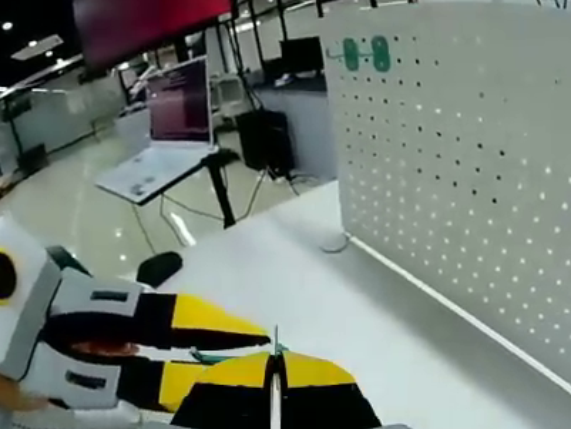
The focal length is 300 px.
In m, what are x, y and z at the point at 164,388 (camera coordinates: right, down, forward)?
(-0.051, 0.075, 0.106)

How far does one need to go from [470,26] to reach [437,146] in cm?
13.8

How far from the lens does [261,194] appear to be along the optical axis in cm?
255.9

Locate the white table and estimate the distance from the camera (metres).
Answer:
(385, 318), 0.374 metres

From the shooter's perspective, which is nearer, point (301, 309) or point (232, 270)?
point (301, 309)

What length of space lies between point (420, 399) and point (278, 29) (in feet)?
17.452

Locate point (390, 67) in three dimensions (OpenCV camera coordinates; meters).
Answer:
(0.122, -0.168, 0.302)

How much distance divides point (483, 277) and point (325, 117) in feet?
6.635

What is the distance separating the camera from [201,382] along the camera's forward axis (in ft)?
0.253

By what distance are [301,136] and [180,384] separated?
2485 mm

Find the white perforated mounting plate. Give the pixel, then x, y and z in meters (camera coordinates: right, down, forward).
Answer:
(527, 174), at (0.223, -0.036, 0.209)

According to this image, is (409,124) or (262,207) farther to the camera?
(262,207)

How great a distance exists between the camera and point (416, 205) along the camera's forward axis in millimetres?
361

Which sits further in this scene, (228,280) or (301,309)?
(228,280)

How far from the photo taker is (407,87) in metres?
0.295

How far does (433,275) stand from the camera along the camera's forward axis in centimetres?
37.5

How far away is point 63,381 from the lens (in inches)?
3.86

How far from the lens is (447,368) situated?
286 mm

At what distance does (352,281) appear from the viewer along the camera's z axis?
44.4cm
